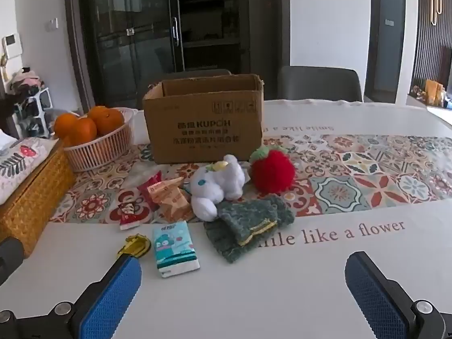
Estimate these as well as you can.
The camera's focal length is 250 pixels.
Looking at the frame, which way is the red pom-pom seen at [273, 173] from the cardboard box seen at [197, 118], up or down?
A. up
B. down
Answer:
B.
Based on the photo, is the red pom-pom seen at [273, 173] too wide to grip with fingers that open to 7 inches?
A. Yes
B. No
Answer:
B.
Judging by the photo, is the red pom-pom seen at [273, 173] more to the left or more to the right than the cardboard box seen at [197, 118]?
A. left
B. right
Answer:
B.
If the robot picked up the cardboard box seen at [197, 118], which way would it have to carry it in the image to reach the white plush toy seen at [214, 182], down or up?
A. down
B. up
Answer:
A.
